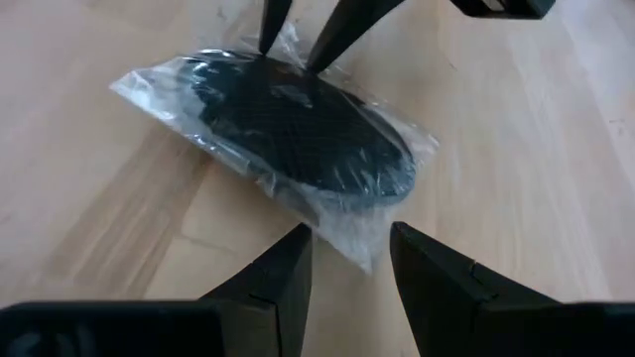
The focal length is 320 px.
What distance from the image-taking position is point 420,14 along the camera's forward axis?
0.23 m

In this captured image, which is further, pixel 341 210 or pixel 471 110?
pixel 471 110

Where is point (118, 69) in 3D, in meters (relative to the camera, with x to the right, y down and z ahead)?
(-0.081, -0.044, 0.127)

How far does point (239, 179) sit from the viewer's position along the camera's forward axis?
0.12 metres

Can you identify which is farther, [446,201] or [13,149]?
[446,201]

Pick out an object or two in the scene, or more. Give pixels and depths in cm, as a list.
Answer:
- bag (362, 247): 12.1 cm

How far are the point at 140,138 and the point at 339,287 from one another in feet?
0.29

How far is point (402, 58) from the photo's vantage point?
197 millimetres

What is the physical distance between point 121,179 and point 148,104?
3.2 centimetres

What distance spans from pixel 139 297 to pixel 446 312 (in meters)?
0.08

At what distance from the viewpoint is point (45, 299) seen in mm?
83

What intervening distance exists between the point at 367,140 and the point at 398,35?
0.346 feet

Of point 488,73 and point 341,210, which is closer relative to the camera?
point 341,210

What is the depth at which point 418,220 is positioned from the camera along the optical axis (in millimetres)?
136

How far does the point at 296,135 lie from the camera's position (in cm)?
13.3

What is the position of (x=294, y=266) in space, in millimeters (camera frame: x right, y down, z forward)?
(-6, 19, 73)

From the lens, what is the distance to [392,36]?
207 mm

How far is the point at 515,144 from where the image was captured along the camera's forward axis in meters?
0.19
